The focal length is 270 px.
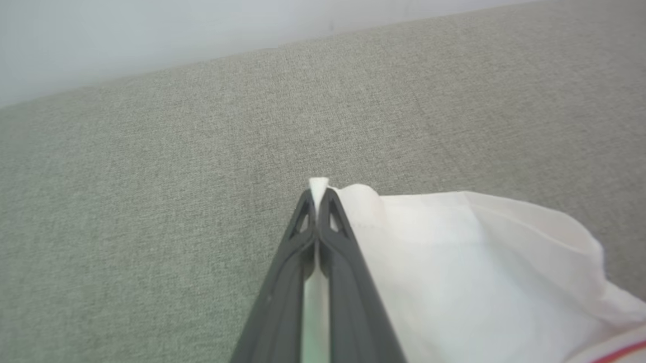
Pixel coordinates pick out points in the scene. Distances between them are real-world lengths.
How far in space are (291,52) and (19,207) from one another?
7.26 inches

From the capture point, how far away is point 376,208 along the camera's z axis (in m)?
0.14

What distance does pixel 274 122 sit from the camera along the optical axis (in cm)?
15.6

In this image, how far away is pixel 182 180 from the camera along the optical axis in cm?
13.6

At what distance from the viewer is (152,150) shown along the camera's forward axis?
147 millimetres

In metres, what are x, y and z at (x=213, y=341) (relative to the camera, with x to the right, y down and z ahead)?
(-0.043, 0.063, 0.101)

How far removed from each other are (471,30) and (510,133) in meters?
0.10

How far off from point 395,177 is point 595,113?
0.450 ft

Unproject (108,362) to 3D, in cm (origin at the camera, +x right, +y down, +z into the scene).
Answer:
(-8.4, 7.1, 9.6)

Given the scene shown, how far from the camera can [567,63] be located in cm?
18.7

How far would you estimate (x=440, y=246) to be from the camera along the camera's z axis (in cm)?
13.1

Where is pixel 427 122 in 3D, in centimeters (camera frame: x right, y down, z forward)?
(5.9, -3.3, 15.6)

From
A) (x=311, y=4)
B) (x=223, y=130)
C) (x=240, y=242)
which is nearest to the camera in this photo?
(x=240, y=242)

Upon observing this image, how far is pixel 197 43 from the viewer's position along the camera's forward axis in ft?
1.12

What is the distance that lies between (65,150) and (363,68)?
7.40 inches

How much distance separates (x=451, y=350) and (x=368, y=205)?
7.1 cm

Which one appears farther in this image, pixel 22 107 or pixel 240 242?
pixel 22 107

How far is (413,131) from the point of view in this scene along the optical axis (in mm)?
153

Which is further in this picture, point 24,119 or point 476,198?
point 24,119

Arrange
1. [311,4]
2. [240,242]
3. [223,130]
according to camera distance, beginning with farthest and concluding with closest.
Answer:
[311,4] → [223,130] → [240,242]

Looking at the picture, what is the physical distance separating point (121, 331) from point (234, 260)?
0.05 meters

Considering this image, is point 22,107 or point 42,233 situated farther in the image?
point 22,107

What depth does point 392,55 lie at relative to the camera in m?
0.19
